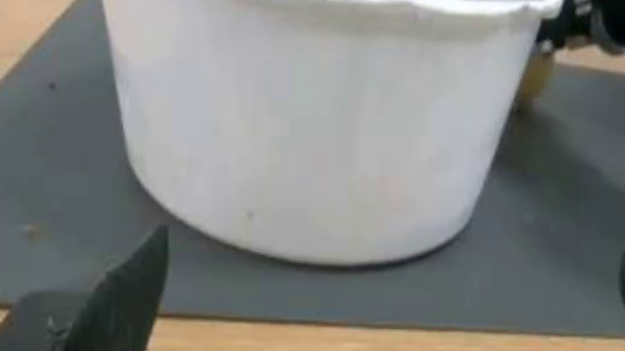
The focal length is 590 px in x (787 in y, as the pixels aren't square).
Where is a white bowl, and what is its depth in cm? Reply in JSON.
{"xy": [321, 64], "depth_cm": 21.8}
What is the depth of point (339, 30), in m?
0.21
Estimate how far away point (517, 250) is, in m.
0.32
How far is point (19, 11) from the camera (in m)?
0.48
